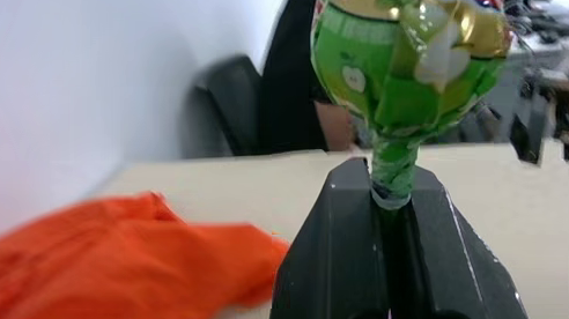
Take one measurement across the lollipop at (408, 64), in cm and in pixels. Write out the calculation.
Real size ≈ 3.0 cm
Opposite edges: (332, 100), (505, 19)
Size in pixels = √((505 − 332)² + (100 − 19)²) = 191 px
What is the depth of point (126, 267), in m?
0.49
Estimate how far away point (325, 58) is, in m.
0.07
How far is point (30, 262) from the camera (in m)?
0.54
